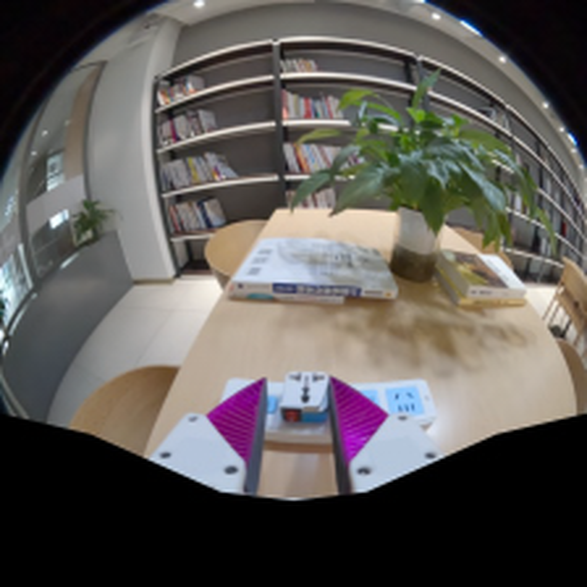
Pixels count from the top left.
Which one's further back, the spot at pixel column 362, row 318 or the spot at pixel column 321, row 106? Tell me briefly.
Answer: It would be the spot at pixel column 321, row 106.
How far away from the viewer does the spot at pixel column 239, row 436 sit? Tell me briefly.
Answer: Depth: 3.4 in.
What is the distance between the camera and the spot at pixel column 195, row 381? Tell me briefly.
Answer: 9.3 in or so.
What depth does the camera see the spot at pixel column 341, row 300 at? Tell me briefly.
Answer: Somewhere near 13.4 in.
